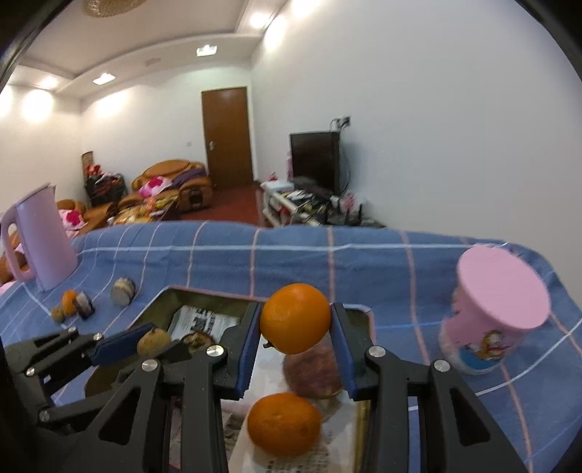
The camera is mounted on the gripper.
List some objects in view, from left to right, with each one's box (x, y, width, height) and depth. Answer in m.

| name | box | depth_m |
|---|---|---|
| rectangular tray | [85, 286, 290, 187] | 0.195 |
| brown leather sofa | [118, 160, 94, 52] | 2.988 |
| pink pillow | [139, 176, 33, 23] | 2.894 |
| newspaper | [168, 305, 71, 38] | 0.214 |
| brown wooden door | [202, 87, 51, 103] | 3.495 |
| white tv stand | [260, 183, 62, 44] | 2.092 |
| reddish round fruit | [283, 337, 60, 62] | 0.127 |
| black television | [290, 131, 52, 64] | 1.568 |

